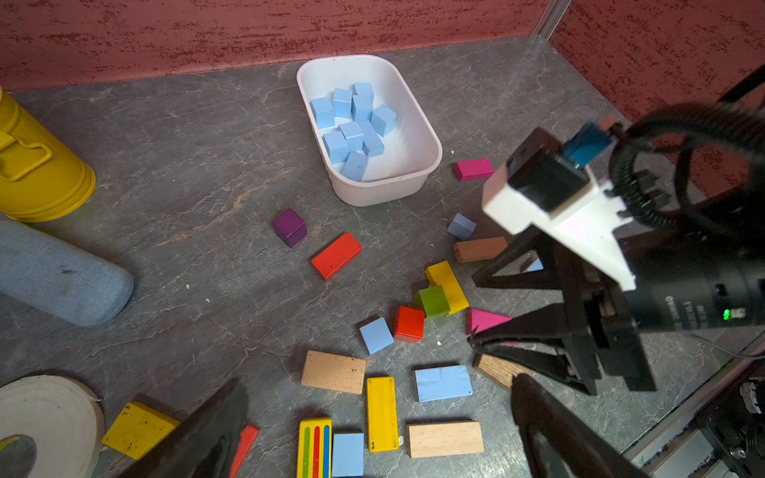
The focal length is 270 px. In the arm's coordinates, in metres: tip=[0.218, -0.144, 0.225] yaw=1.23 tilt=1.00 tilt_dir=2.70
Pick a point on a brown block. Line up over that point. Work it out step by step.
Brown block: at (333, 372)
Where the gripper would land: (350, 397)
Gap right in the picture ≈ -0.019 m
Gap up in the picture ≈ 0.020 m
Picture right, in the arm's axes = (cos(yaw), sin(yaw)) = (cos(1.23), sin(1.23)) = (0.334, 0.942)
Picture up, in the arm's axes = (-sin(yaw), cos(yaw)) = (-0.942, 0.334)
Move = gap right * picture right + gap up * picture up = -0.019 * (0.334, 0.942) + 0.020 * (-0.942, 0.334) = (-0.025, -0.011) m
Target = tip + move = (0.218, -0.144) + (-0.025, -0.011) = (0.193, -0.155) m
Length of the move = sqrt((-0.025)^2 + (-0.011)^2) = 0.027 m
Lined up already (within 0.02 m)? 0.027 >= 0.02, so no
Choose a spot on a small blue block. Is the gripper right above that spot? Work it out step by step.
Small blue block: at (444, 382)
Where the gripper would land: (350, 397)
Gap right in the picture ≈ 0.100 m
Gap up in the picture ≈ 0.012 m
Picture right, in the arm's axes = (cos(yaw), sin(yaw)) = (cos(1.23), sin(1.23)) = (0.334, 0.942)
Picture up, in the arm's axes = (-sin(yaw), cos(yaw)) = (-0.942, 0.334)
Move = gap right * picture right + gap up * picture up = 0.100 * (0.334, 0.942) + 0.012 * (-0.942, 0.334) = (0.022, 0.098) m
Target = tip + move = (0.218, -0.144) + (0.022, 0.098) = (0.240, -0.046) m
Length of the move = sqrt(0.022^2 + 0.098^2) = 0.100 m
Lined up (within 0.02 m)? 0.100 >= 0.02, so no
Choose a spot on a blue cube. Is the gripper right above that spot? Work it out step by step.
Blue cube: at (320, 103)
Where the gripper would land: (350, 397)
Gap right in the picture ≈ -0.068 m
Gap up in the picture ≈ 0.382 m
Picture right, in the arm's axes = (cos(yaw), sin(yaw)) = (cos(1.23), sin(1.23)) = (0.334, 0.942)
Picture up, in the arm's axes = (-sin(yaw), cos(yaw)) = (-0.942, 0.334)
Move = gap right * picture right + gap up * picture up = -0.068 * (0.334, 0.942) + 0.382 * (-0.942, 0.334) = (-0.383, 0.064) m
Target = tip + move = (0.218, -0.144) + (-0.383, 0.064) = (-0.165, -0.080) m
Length of the move = sqrt((-0.383)^2 + 0.064^2) = 0.388 m
Lined up (within 0.02 m)? 0.388 >= 0.02, so no
